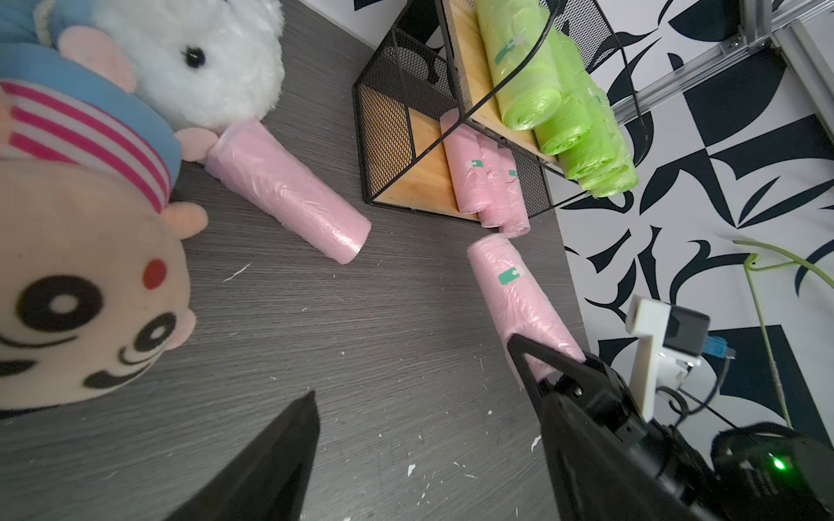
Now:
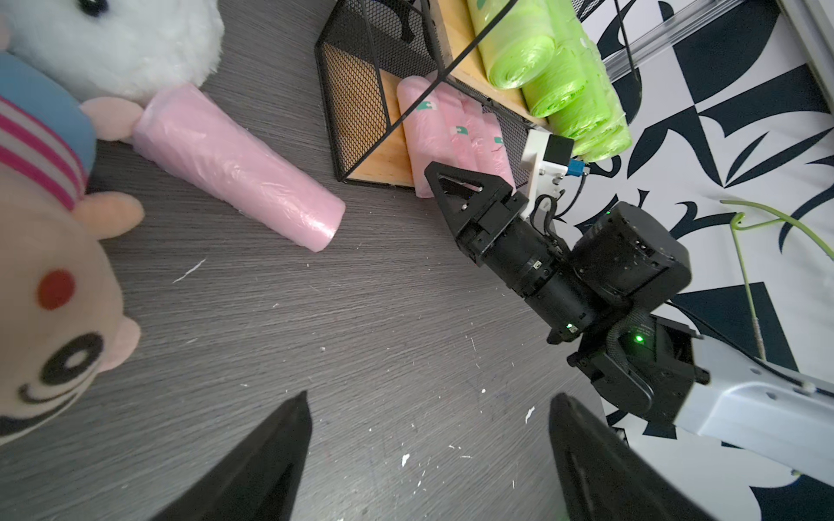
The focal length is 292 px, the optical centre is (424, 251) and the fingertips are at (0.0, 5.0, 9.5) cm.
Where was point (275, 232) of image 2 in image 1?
[309, 245]
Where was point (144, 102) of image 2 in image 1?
[220, 132]
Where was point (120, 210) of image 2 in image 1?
[192, 217]
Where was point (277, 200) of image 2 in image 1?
[314, 216]
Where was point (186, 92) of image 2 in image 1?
[251, 124]
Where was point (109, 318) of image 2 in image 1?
[181, 303]
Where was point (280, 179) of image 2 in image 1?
[319, 199]
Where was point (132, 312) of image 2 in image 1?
[191, 303]
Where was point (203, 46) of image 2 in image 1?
[267, 89]
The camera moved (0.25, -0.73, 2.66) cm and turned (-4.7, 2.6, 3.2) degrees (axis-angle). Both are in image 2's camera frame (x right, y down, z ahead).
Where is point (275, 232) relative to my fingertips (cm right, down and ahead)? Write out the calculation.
Match in image 1: (309, 245)
Lens distortion: small
Without the rotation = (309, 245) rotated by (4.7, -2.6, -3.2) degrees = (292, 228)
Parallax in x = 292 - 275 = 17 px
Pixels from centre = 292 - 424 = -132 px
Depth = (focal length * move right - pixels from centre * move ahead) / parallax = (292 * 0.25 - (-132) * 2.66) / 17 = (73 - (-351.12)) / 17 = 424.12 / 17 = 24.9 cm
Right of the camera ≈ -12.8 cm
Down from the camera ≈ -1.5 cm
From the fingertips = (right, down, depth) - fingertips = (-12.8, -1.5, 24.9) - (0.0, 5.0, 9.5) = (-12.8, -6.5, 15.4) cm
Between the fingers? no
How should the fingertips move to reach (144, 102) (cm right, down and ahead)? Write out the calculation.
Match in image 1: (220, 132)
Lens distortion: small
Without the rotation = (220, 132) rotated by (4.7, -2.6, -3.2) degrees = (184, 111)
Parallax in x = 184 - 144 = 40 px
Pixels from centre = 184 - 424 = -240 px
Depth = (focal length * move right - pixels from centre * move ahead) / parallax = (292 * 0.25 - (-240) * 2.66) / 40 = (73 - (-638.4)) / 40 = 711.4 / 40 = 17.8 cm
Right of the camera ≈ -17.2 cm
Down from the camera ≈ -8.5 cm
From the fingertips = (right, down, depth) - fingertips = (-17.2, -8.5, 17.8) - (0.0, 5.0, 9.5) = (-17.2, -13.5, 8.3) cm
Between the fingers? no
